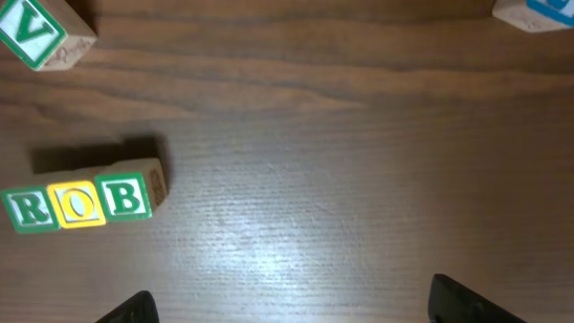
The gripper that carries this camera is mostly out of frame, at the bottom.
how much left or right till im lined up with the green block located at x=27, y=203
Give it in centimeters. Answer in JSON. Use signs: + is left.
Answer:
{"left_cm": 15.6}
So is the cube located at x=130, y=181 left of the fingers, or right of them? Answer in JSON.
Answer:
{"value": "left"}
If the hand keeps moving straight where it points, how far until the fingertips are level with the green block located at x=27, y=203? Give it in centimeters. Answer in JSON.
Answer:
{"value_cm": 11.1}
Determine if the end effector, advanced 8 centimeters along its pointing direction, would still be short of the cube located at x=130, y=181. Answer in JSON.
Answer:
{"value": true}
